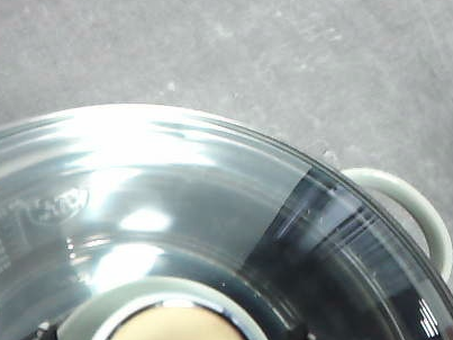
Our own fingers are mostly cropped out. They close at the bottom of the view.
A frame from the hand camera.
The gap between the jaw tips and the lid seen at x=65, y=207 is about twelve centimetres.
